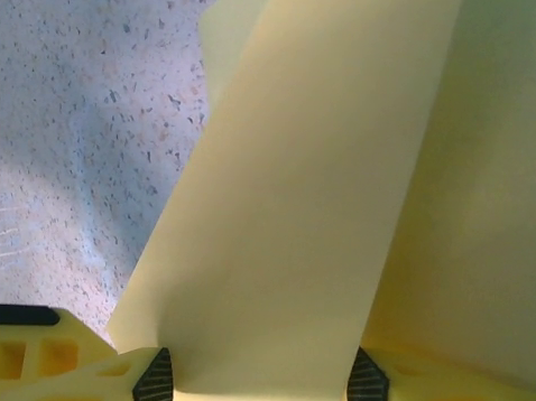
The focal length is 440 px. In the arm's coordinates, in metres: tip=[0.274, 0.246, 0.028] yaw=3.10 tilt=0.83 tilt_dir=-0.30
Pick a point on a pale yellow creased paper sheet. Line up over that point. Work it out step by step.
Pale yellow creased paper sheet: pixel (256, 277)
Going straight down, the gripper lands at: (260, 369)
Gap right in the image ≈ 0.002 m
Gap up in the image ≈ 0.022 m
Image right, in the arm's axes = (cos(yaw), sin(yaw)) = (cos(3.10), sin(3.10)) = (-0.999, 0.042)
Image up, in the arm's axes = (-sin(yaw), cos(yaw)) = (-0.042, -0.999)
Move = gap right × image right + gap up × image up = 0.002 × (-0.999, 0.042) + 0.022 × (-0.042, -0.999) = (-0.003, -0.022) m
Target = tip + move = (0.274, 0.246) + (-0.003, -0.022) = (0.271, 0.224) m
Length of the move = √((-0.003)² + (-0.022)²) = 0.022 m
Lined up before moving (within 0.02 m)? 0.022 ≥ 0.02, so no
